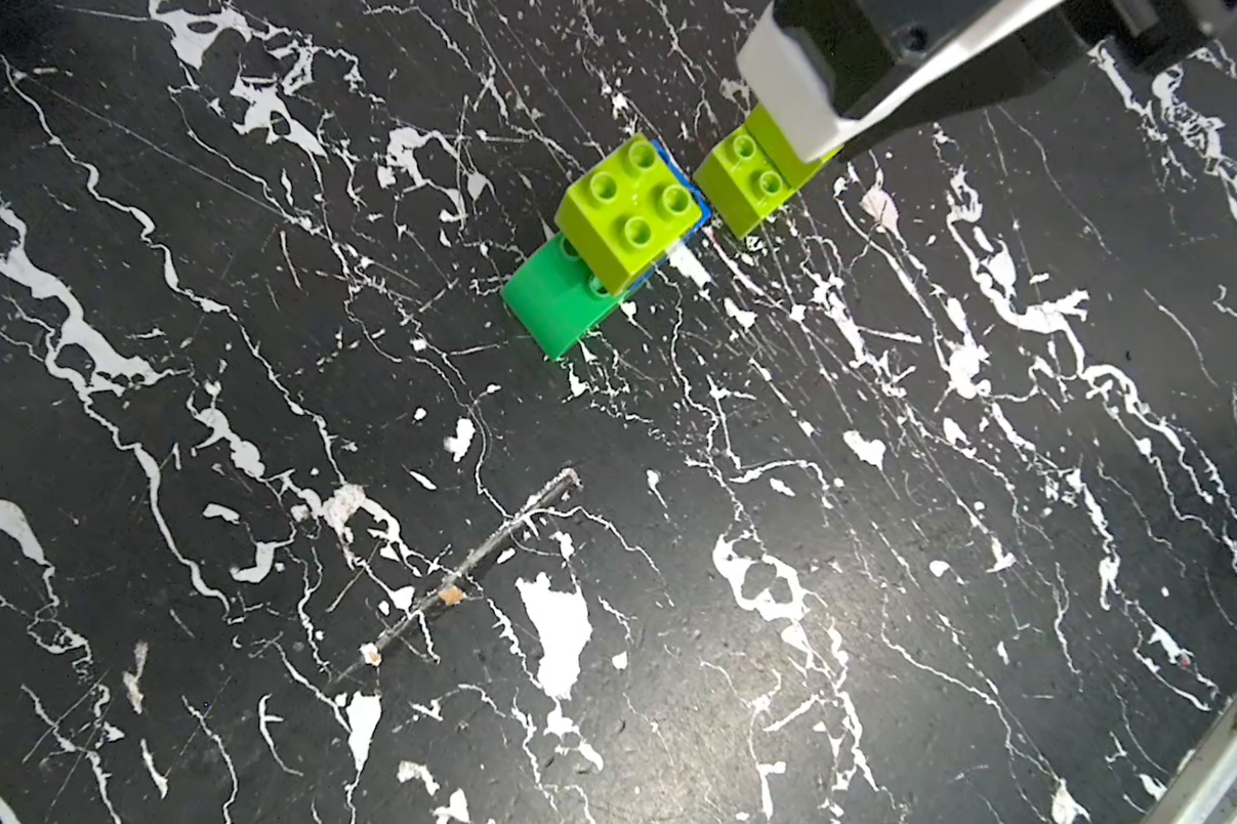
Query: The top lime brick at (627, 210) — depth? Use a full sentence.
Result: From the viewpoint of this photo, the top lime brick at (627, 210) is 20.9cm away.
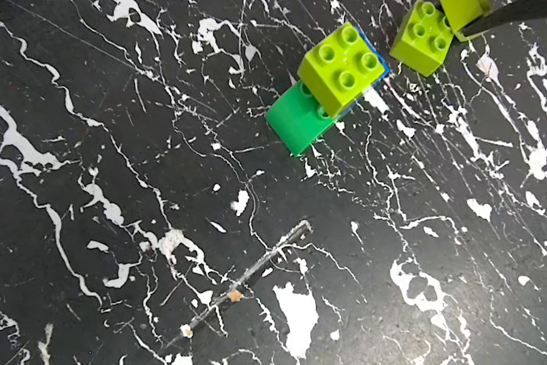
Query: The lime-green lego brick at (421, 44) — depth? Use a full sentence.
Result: From the viewpoint of this photo, the lime-green lego brick at (421, 44) is 26.2cm away.
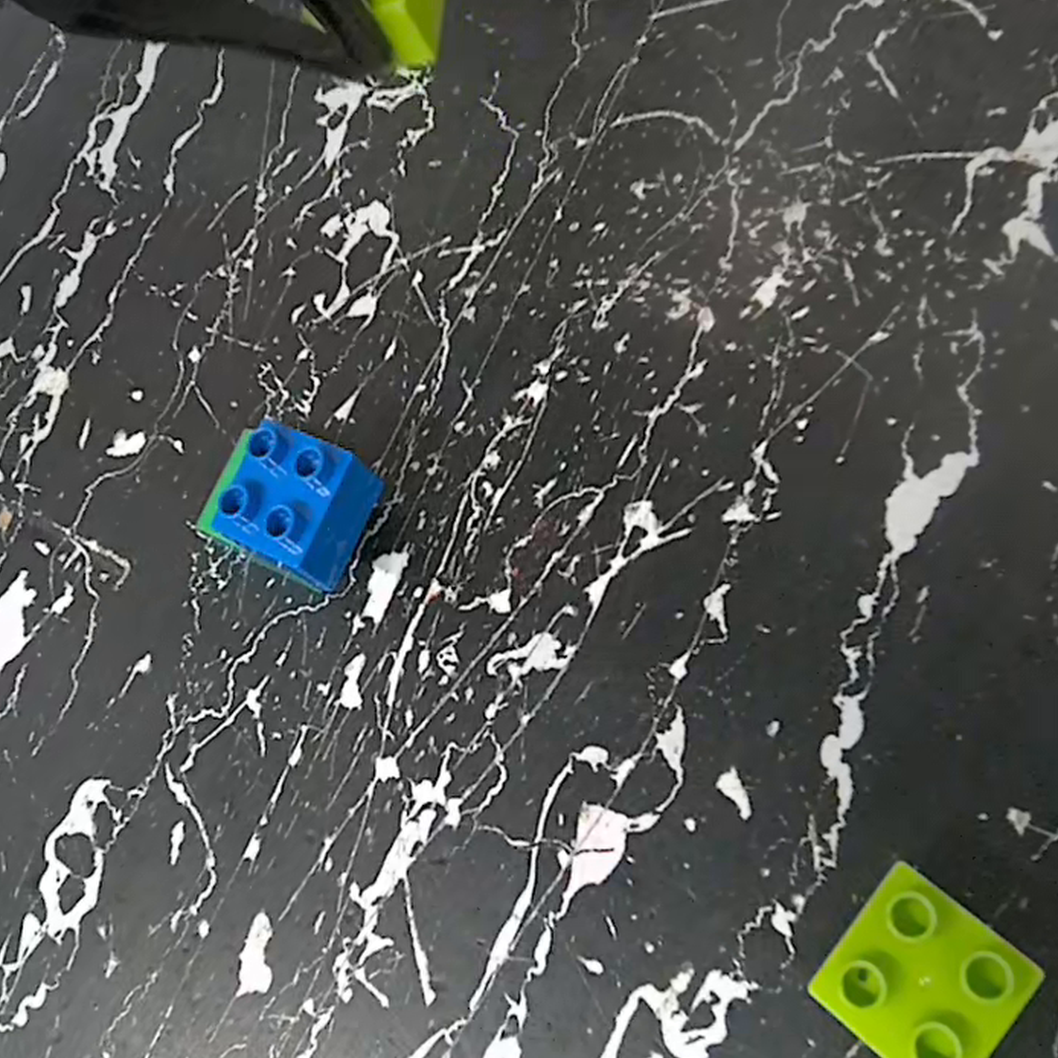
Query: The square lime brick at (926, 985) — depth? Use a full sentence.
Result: From the viewpoint of this photo, the square lime brick at (926, 985) is 20.0cm away.
